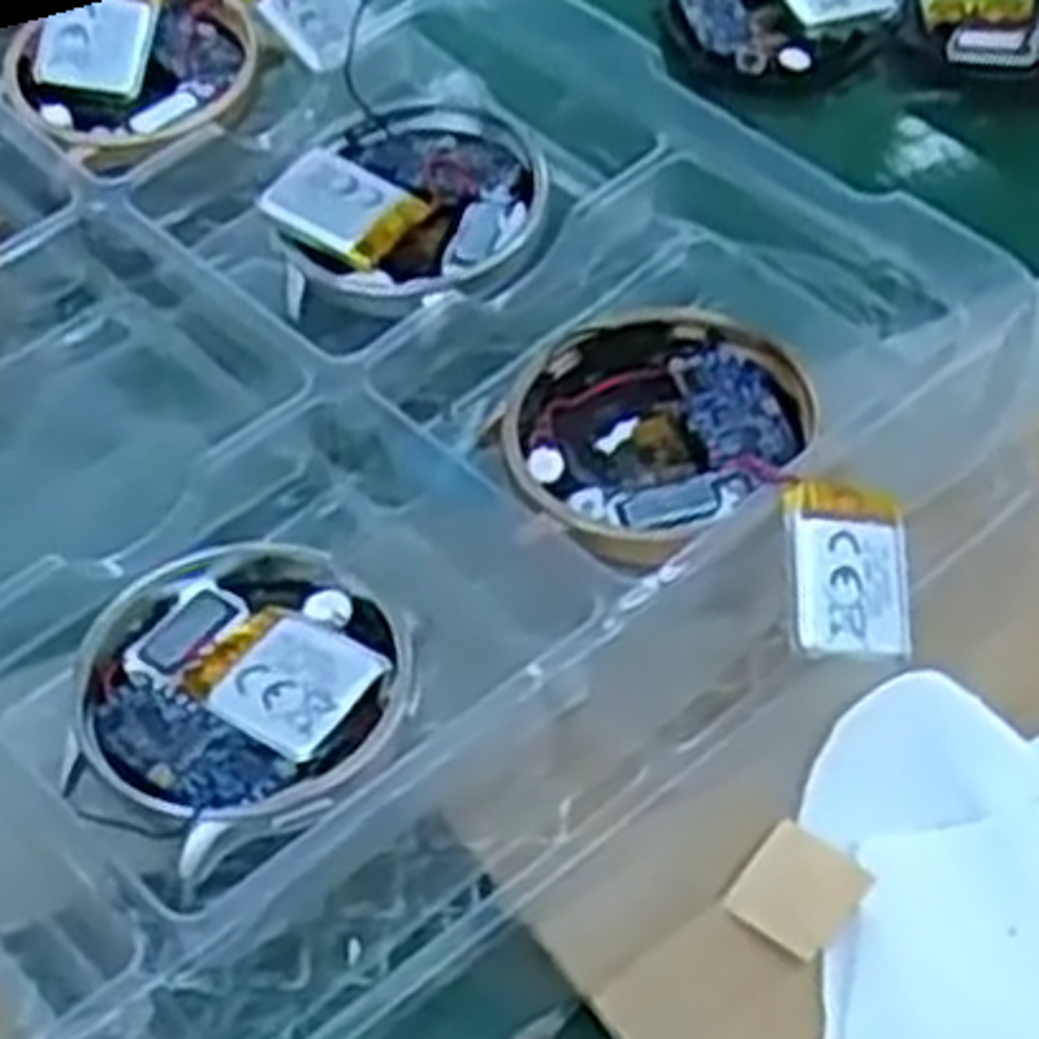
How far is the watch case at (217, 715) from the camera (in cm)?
23.5
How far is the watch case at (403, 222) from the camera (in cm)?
28.6
